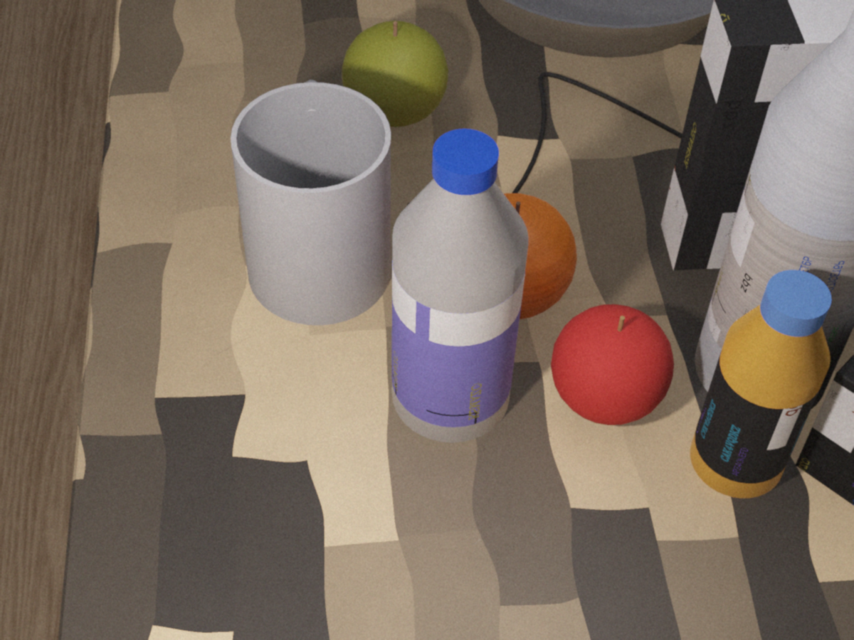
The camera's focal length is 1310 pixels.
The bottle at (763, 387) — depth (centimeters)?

about 62.8 cm

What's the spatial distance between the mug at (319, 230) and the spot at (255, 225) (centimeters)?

about 3.9 cm

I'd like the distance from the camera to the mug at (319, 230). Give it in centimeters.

about 70.6 cm

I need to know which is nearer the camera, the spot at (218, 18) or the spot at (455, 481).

the spot at (455, 481)

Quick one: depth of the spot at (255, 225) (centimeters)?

about 72.1 cm

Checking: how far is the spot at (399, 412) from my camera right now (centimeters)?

about 72.7 cm

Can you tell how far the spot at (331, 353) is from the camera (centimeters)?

about 75.7 cm

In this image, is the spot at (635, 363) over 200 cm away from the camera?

no

